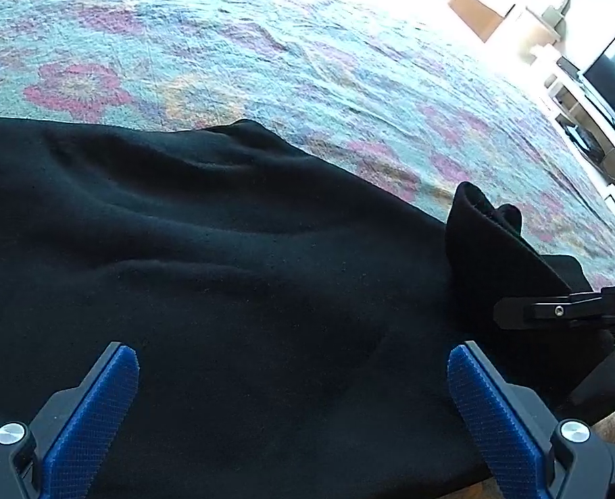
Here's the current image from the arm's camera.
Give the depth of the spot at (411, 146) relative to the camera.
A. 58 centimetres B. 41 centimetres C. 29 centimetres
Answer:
B
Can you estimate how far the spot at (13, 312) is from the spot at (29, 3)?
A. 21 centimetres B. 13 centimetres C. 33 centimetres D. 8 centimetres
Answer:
C
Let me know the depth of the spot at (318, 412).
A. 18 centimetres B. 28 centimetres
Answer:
A
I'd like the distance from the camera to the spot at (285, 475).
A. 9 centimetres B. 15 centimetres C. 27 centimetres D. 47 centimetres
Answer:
B
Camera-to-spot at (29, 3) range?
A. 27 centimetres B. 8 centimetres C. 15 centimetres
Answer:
A
